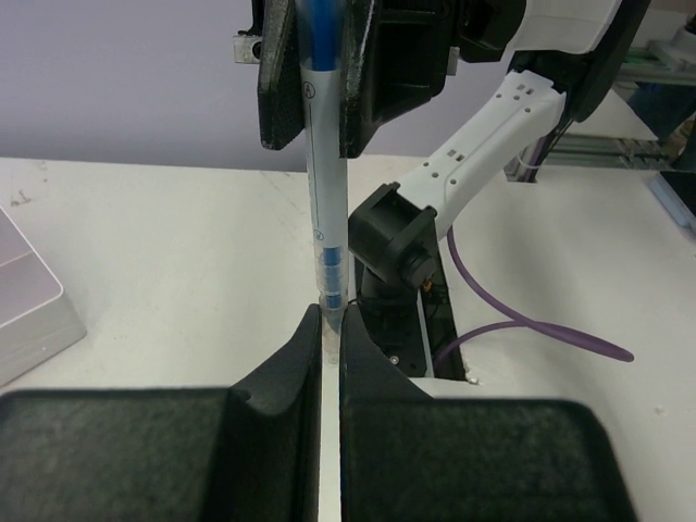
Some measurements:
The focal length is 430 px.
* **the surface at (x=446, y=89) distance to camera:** 62.0 cm.
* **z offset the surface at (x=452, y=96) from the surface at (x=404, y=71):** 49.7 cm.
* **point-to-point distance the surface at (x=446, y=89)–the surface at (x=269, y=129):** 60.8 cm.
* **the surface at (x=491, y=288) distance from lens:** 53.2 cm.
